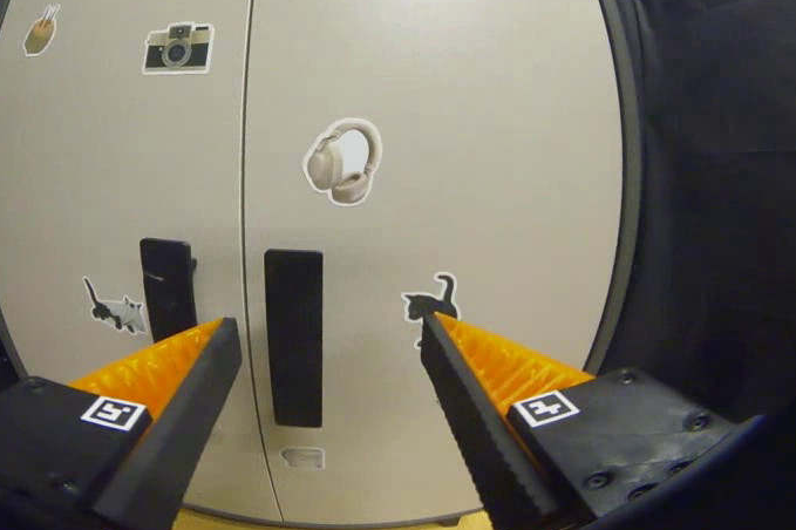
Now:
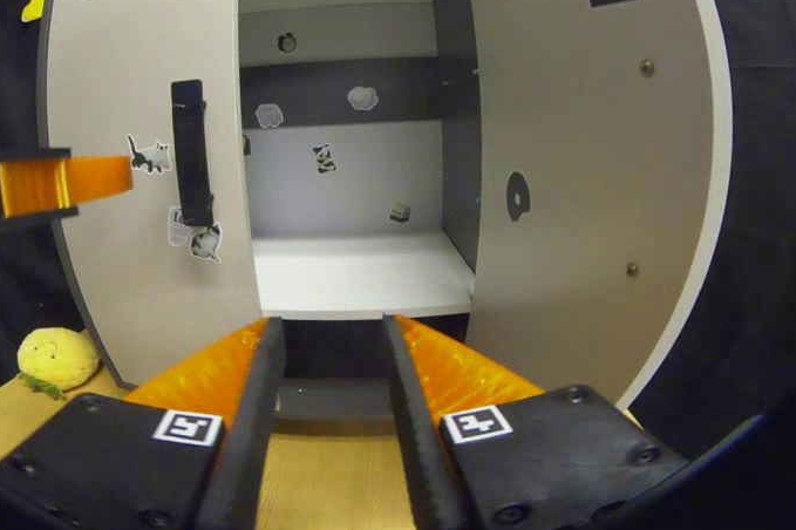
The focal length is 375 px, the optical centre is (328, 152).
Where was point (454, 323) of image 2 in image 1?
hidden
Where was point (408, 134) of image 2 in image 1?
hidden
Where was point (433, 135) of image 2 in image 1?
hidden
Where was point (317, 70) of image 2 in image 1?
hidden
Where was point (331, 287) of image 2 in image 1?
hidden
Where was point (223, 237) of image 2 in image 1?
hidden
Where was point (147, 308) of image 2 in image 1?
hidden
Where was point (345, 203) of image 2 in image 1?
hidden
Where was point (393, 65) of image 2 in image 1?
hidden
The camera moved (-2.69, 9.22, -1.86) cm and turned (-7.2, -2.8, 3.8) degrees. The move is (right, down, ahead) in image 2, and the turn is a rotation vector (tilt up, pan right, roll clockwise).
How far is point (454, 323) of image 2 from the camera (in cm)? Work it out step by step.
Match in image 1: hidden, so can't triangulate
Depth: about 44.2 cm
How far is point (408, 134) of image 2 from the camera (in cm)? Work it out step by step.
Match in image 1: hidden, so can't triangulate
Depth: about 63.1 cm
